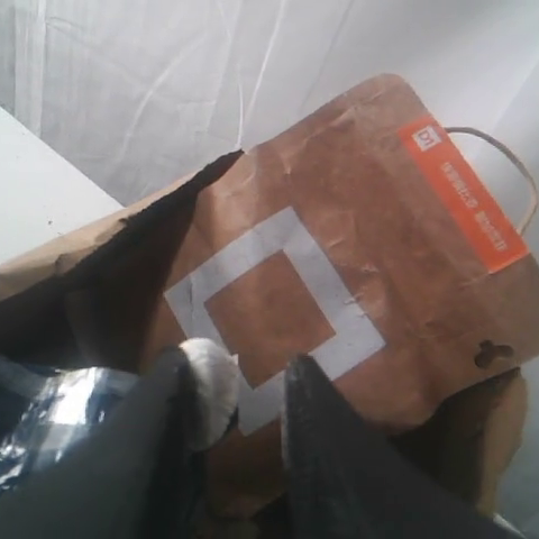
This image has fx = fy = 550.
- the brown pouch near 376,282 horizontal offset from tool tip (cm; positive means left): -5.4
